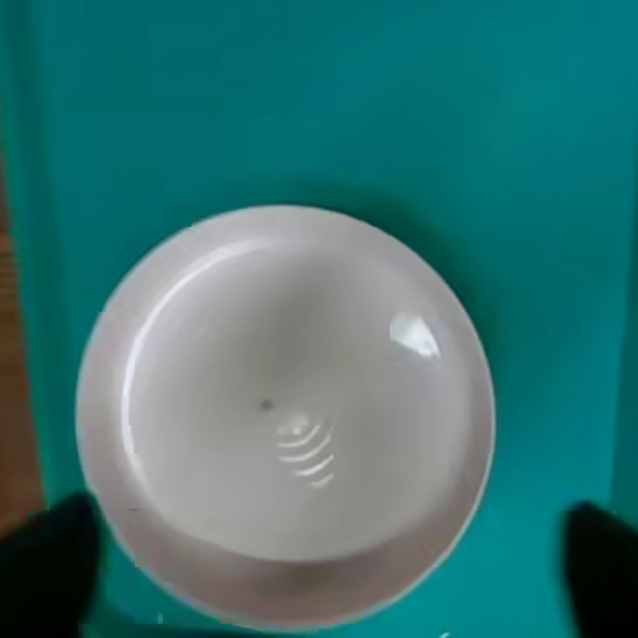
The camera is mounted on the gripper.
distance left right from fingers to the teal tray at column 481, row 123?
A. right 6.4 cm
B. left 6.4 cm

A

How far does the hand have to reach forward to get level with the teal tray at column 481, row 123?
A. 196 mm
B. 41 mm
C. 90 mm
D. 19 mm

A

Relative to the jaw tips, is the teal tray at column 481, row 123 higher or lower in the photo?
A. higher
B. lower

A

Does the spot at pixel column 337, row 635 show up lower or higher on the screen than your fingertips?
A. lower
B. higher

A

